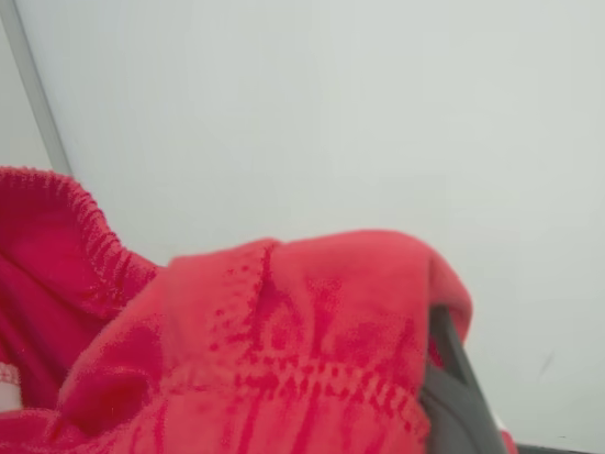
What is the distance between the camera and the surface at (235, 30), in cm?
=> Around 78.7 cm.
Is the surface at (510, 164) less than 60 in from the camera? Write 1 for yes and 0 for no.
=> 1
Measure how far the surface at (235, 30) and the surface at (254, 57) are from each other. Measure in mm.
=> Around 41 mm.
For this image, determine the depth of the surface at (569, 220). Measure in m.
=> Around 0.630 m.
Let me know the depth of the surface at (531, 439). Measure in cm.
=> Around 73.6 cm.
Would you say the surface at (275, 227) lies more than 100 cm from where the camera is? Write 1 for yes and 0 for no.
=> 0
